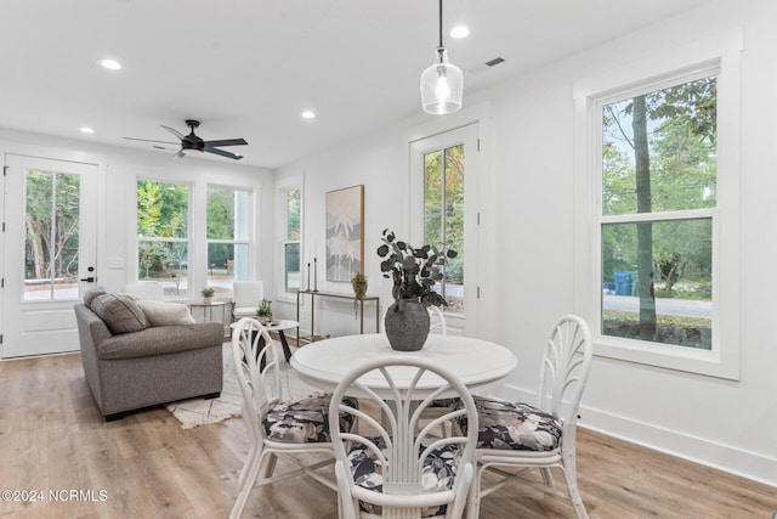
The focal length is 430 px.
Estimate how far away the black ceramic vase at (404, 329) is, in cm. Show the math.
Edges: (406, 299), (406, 351)
Physical size ≈ 24.5 cm
Apparent size = 351 − 299 = 52 px
Distance = focal length × physical size ÷ apparent size = 430 × 24.5 ÷ 52 = 202.6 cm
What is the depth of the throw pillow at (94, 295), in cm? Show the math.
Edges: (83, 303), (102, 287)
Physical size ≈ 22.2 cm
Apparent size = √((102 − 83)² + (303 − 287)²) = 25 px
Distance = focal length × physical size ÷ apparent size = 430 × 22.2 ÷ 25 = 381.8 cm
